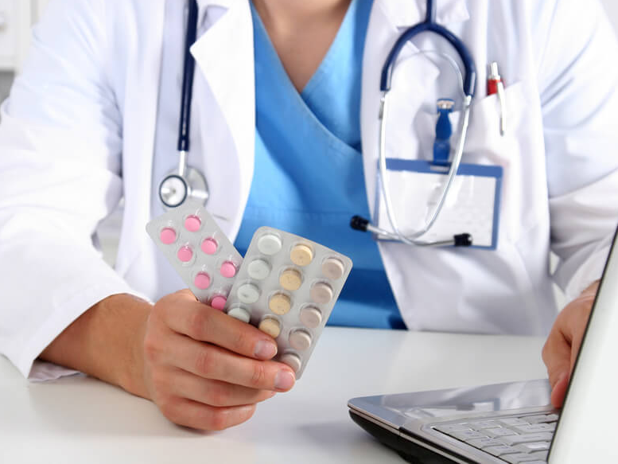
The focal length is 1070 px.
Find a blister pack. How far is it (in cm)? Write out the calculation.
Location: (288, 290)
Edges: (285, 232), (297, 378)
Span in pixels = sqrt((297 - 285)^2 + (378 - 232)^2) = 146 px
Actual span ≈ 10.7 cm
Depth = focal length * actual span / span in pixels = 1070 * 10.7 / 146 = 78.4 cm
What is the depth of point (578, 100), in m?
1.16
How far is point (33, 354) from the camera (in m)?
0.91
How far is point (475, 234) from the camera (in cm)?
115.0
